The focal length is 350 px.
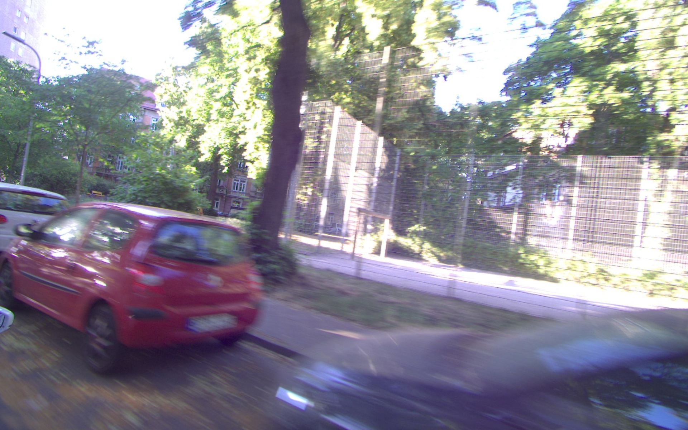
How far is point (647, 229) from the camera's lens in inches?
700

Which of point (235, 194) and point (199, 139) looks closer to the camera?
point (199, 139)

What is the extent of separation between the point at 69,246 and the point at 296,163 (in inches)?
169

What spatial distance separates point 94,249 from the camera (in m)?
3.40

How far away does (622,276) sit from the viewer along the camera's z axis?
15.9 metres

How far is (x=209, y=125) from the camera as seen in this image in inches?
1093

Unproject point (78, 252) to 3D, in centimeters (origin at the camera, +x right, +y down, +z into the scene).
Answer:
(-266, 27, 352)

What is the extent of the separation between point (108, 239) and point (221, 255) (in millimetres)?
1070

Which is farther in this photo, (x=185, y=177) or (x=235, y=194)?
(x=235, y=194)

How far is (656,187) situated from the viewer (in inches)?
646

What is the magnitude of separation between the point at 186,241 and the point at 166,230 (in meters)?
0.20

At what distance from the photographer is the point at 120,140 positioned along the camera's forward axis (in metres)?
13.1

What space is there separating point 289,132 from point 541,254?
617 inches

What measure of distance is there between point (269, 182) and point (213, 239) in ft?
12.3

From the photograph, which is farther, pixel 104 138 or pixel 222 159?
pixel 222 159

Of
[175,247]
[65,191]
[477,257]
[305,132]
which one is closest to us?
[175,247]

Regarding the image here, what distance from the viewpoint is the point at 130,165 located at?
1649 centimetres

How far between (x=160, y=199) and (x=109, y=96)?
12.9ft

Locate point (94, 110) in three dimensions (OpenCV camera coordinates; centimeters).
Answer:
(-862, -377, 1211)

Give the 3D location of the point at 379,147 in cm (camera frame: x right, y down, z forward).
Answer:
(93, -203, 960)

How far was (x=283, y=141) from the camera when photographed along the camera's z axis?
6908 millimetres

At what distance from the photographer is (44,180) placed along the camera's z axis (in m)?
21.0

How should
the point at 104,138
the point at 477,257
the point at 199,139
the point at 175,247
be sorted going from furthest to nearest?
the point at 199,139, the point at 477,257, the point at 104,138, the point at 175,247
